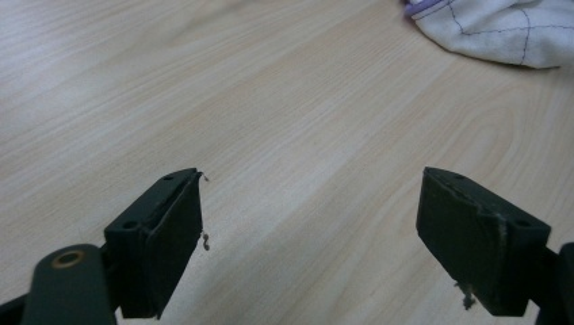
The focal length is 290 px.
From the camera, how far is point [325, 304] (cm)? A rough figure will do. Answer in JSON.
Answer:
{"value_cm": 12}
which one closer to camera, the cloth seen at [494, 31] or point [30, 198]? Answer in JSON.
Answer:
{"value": "point [30, 198]"}
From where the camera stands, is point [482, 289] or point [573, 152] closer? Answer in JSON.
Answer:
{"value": "point [482, 289]"}
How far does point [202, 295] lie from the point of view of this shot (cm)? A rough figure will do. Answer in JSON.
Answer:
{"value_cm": 12}
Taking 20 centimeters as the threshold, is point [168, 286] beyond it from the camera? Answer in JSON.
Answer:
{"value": false}
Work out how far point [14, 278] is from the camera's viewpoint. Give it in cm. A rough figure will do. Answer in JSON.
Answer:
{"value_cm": 11}
